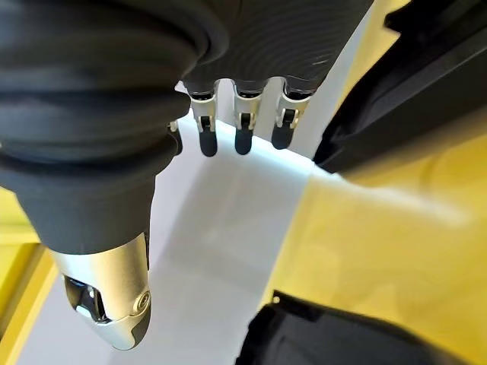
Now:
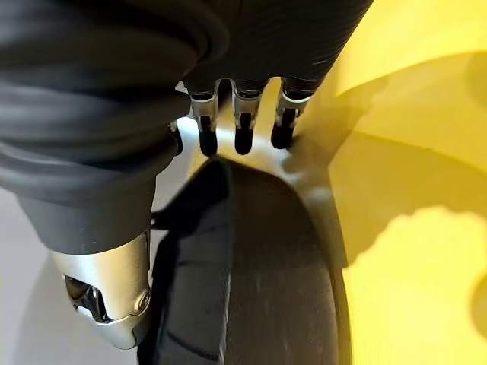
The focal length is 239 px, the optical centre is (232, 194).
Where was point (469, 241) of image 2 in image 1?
out of view
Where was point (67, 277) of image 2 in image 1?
on the gripper
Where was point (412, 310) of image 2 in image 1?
out of view
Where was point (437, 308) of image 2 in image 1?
out of view
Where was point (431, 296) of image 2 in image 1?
out of view
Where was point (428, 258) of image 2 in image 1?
out of view
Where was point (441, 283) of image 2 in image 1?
out of view
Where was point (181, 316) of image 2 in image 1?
out of view
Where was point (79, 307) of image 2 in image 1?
on the gripper
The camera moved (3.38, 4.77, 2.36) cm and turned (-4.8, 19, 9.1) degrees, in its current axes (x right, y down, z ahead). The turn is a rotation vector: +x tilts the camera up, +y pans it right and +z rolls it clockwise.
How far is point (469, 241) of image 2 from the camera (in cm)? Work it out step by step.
In image 1: out of view, so can't triangulate
Depth ≈ 8.3 cm
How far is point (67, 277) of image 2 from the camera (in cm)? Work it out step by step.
In image 1: it moves with the camera, so can't triangulate
Depth ≈ 7.6 cm
